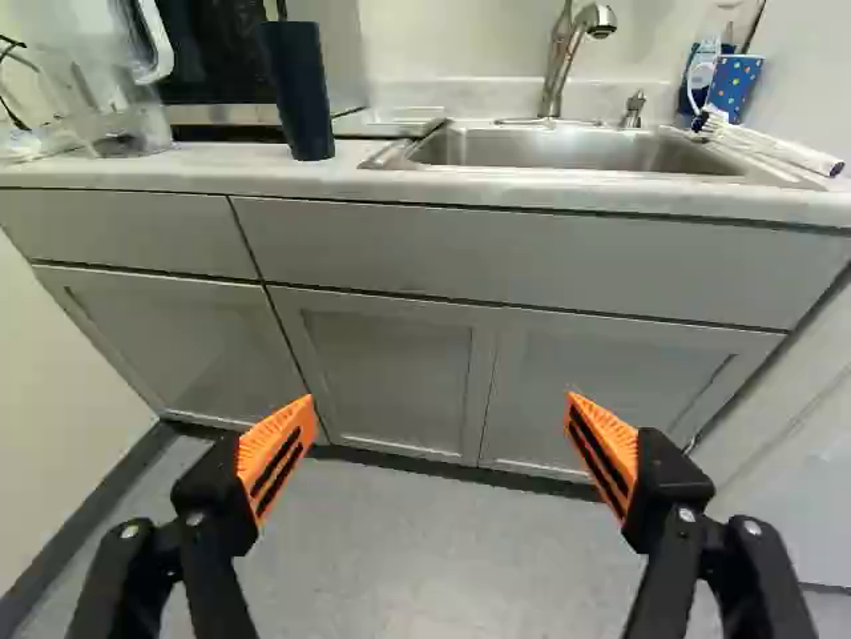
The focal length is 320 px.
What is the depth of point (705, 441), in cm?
66.9
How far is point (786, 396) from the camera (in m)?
0.505
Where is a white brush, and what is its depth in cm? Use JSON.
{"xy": [716, 127], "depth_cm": 57.8}
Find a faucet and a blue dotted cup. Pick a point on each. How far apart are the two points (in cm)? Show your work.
Faucet: pixel (595, 20), depth ≈ 52.2 cm
Blue dotted cup: pixel (737, 72), depth ≈ 61.6 cm
Difference across the image ≈ 34.6 cm
Depth difference = 61.6 - 52.2 = 9.4 cm
Distance = √(difference across the image² + depth difference²) = √(34.6² + 9.4²) = 35.9 cm
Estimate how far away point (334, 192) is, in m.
0.468
